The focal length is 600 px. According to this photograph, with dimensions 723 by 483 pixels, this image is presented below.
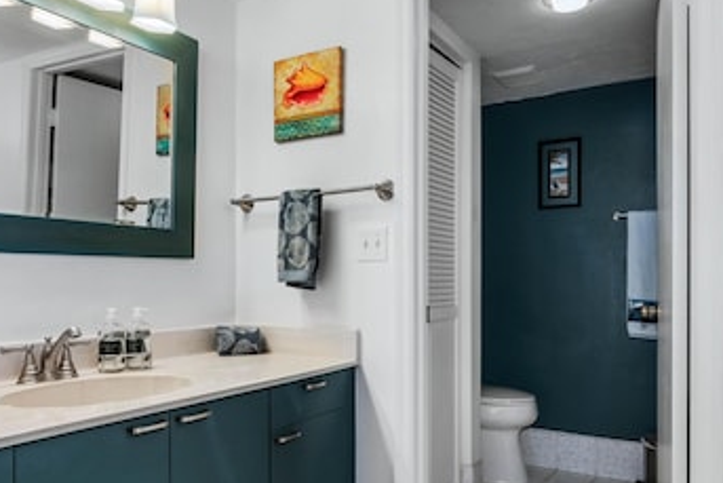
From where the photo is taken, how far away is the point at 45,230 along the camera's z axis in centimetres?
169

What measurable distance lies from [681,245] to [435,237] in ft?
3.98

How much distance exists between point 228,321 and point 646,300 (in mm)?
2019

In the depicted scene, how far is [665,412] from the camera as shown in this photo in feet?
6.18

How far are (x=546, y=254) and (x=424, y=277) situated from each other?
1740 mm

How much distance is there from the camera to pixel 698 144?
156 centimetres

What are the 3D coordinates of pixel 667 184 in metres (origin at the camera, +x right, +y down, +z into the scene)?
(0.92, -0.16, 1.86)

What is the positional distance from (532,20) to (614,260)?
1.40 meters

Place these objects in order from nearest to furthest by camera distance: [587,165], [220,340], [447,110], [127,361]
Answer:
[127,361]
[220,340]
[447,110]
[587,165]

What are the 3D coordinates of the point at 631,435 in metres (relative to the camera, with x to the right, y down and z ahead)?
(1.48, 1.07, 3.24)

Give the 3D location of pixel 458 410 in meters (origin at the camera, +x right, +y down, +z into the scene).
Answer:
(0.46, 0.82, 2.82)

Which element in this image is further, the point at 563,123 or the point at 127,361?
the point at 563,123

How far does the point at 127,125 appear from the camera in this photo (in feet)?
6.51

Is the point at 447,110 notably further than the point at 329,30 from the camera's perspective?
Yes

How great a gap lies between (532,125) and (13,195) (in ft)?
9.45

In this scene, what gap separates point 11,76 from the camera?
167 cm

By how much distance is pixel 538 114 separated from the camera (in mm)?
3657

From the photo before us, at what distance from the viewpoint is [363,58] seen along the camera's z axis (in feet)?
6.98

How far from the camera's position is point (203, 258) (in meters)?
2.20

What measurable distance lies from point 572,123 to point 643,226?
0.82m

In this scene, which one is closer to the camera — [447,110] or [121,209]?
[121,209]

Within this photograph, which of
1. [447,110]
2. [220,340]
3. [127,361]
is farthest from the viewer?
[447,110]

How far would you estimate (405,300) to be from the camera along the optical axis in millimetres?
1970
